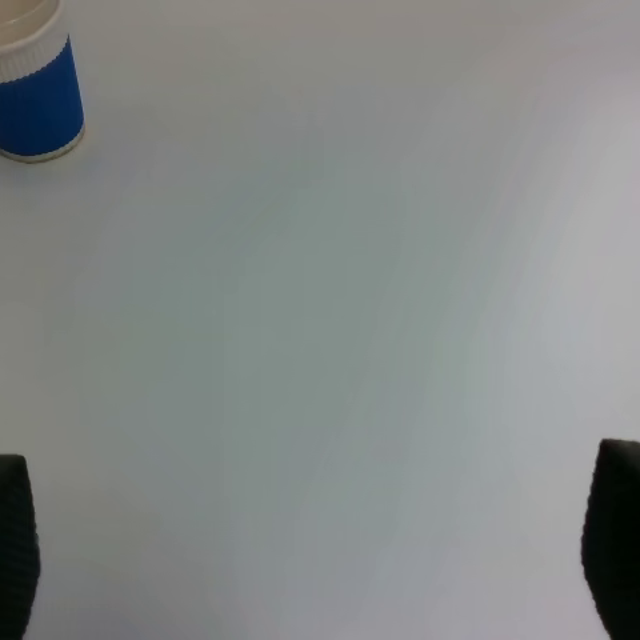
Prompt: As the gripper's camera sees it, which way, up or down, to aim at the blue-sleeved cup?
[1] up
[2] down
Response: [1]

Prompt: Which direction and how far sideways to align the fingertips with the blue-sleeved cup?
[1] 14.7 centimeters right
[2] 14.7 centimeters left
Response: [2]

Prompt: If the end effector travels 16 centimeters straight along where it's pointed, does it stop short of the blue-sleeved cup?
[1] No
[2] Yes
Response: [2]

